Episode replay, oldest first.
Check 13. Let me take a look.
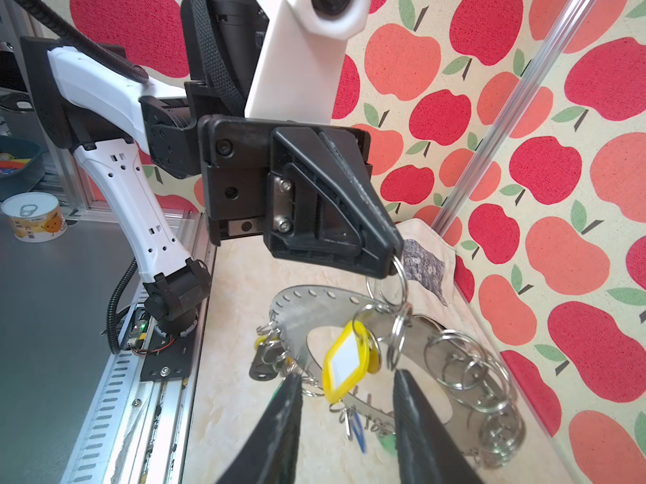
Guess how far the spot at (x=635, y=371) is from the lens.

46.4 centimetres

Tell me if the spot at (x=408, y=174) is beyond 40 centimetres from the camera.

yes

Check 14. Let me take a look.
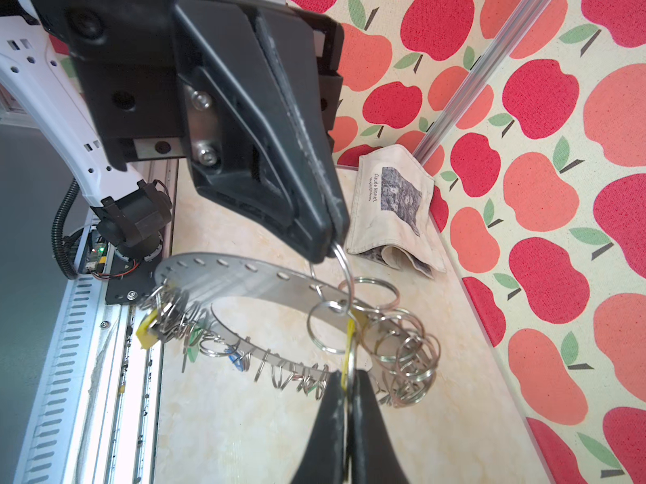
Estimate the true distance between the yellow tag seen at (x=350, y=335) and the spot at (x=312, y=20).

12.7 centimetres

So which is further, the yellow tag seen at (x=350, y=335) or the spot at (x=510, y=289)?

the spot at (x=510, y=289)

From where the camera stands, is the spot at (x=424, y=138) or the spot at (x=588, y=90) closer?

the spot at (x=588, y=90)

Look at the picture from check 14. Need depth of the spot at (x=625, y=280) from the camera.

45.9 centimetres

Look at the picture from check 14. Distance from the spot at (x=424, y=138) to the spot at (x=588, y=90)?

42.9 centimetres

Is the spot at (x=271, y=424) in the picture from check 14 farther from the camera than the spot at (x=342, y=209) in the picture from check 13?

yes

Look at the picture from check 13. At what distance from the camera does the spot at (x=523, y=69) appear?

64.1 centimetres

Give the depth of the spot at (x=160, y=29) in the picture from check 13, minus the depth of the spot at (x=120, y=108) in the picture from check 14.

40.1 centimetres

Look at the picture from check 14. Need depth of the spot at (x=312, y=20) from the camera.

11.9 centimetres

